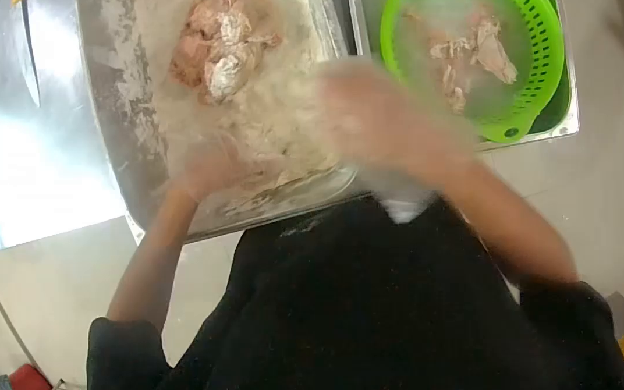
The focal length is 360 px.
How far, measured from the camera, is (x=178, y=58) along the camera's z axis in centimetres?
47.9

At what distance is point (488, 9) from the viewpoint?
363 millimetres

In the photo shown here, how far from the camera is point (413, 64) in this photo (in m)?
0.403

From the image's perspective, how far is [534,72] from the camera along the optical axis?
1.240 ft

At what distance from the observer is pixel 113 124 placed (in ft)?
1.337

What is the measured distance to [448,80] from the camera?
40.1cm

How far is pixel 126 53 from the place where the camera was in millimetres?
448

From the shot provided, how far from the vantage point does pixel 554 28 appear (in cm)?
32.1

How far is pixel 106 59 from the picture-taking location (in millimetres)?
407
